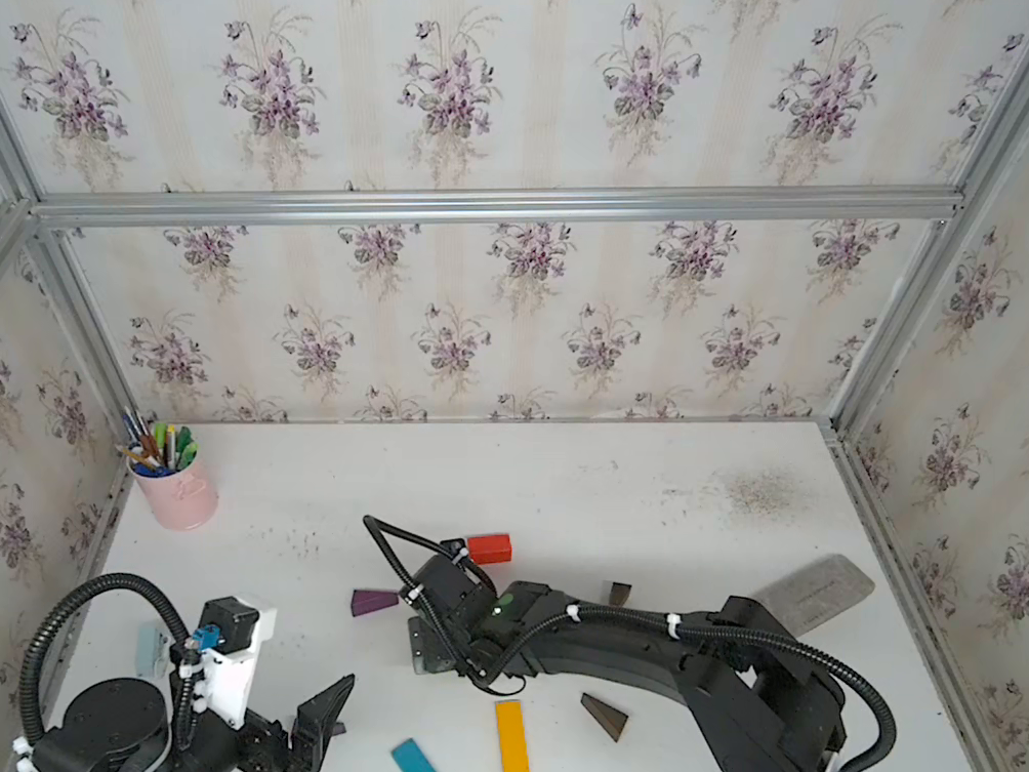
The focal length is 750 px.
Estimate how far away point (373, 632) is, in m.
0.983
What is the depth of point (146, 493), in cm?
104.2
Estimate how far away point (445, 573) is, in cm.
73.5
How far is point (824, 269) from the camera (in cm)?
107.4
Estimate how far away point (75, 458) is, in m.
1.099
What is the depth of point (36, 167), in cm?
92.7
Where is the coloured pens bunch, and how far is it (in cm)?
(153, 449), 104.1 cm
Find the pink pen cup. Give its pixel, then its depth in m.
(188, 500), 1.028 m
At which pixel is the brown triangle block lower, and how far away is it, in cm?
(613, 721), 88.2 cm
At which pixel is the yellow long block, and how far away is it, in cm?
(512, 743), 88.8 cm
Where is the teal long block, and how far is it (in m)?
(408, 754), 0.871 m
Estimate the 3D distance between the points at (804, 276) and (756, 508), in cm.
34.1
